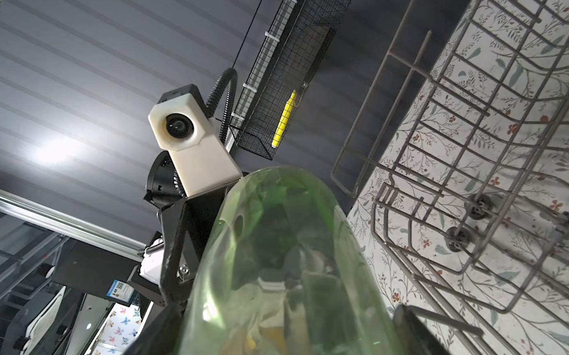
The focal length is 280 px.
(1) How far into the scene is the point at column 109, row 160, counting from the camera?
Solution: Approximately 0.729 metres
(2) Give me the range from the camera to the point at column 34, row 156.
Solution: Approximately 0.709 metres
(3) Now determine: the point at column 352, row 70 or the point at column 458, row 79, which is farther from the camera?
Solution: The point at column 352, row 70
(4) Kindly provide the distance between the point at column 34, row 156 and the point at column 136, row 203.
Solution: Approximately 0.265 metres
